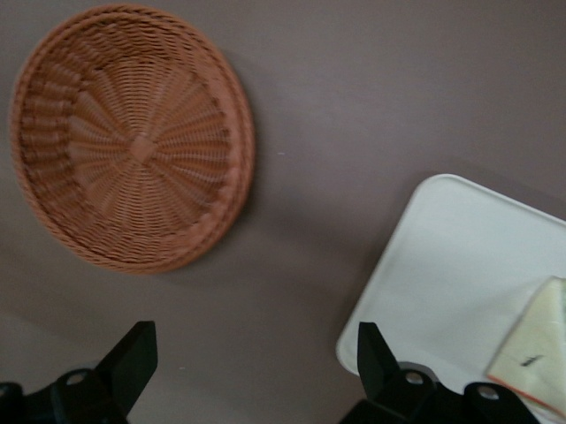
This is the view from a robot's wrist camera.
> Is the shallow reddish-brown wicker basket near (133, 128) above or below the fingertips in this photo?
above
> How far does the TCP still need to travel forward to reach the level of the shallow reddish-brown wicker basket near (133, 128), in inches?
11.0
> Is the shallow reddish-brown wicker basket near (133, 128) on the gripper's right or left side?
left
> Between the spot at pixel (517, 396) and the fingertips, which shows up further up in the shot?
the fingertips
